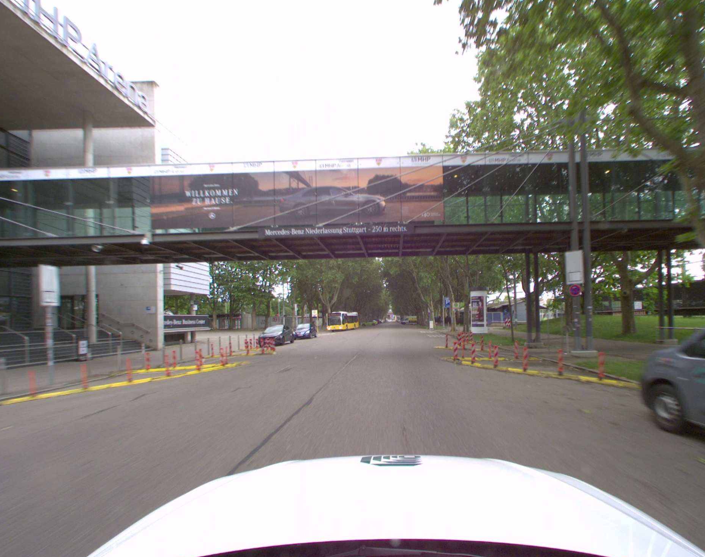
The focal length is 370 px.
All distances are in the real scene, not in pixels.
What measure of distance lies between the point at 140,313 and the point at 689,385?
2767cm

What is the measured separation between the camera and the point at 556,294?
15472 mm

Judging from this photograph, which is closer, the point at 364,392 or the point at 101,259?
the point at 364,392

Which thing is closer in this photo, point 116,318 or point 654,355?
point 654,355

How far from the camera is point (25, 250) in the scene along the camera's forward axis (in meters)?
17.8

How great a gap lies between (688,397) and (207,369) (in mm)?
12812

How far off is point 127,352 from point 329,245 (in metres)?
14.6

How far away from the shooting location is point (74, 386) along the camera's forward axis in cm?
1199

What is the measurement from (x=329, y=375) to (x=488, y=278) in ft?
183

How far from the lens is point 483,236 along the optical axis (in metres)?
15.0

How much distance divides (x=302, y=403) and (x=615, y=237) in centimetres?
1655

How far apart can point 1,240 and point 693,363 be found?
853 inches

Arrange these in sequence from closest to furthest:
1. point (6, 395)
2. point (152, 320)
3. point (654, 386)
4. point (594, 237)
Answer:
point (654, 386) → point (6, 395) → point (594, 237) → point (152, 320)

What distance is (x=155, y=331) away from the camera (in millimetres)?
25011

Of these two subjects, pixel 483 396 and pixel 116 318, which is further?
pixel 116 318

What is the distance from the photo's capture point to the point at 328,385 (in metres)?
8.55

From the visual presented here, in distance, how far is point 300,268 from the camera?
244 ft

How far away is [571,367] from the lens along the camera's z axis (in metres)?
10.7

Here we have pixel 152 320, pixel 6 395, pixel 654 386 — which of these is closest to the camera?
pixel 654 386

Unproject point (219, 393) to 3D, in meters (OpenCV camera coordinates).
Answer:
(-2.96, 2.57, 8.36)

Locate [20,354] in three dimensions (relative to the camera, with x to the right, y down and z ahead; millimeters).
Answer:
(-14623, 3429, 17497)

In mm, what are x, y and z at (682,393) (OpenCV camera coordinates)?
(4302, 1456, 4269)

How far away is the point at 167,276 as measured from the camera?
28.6 m
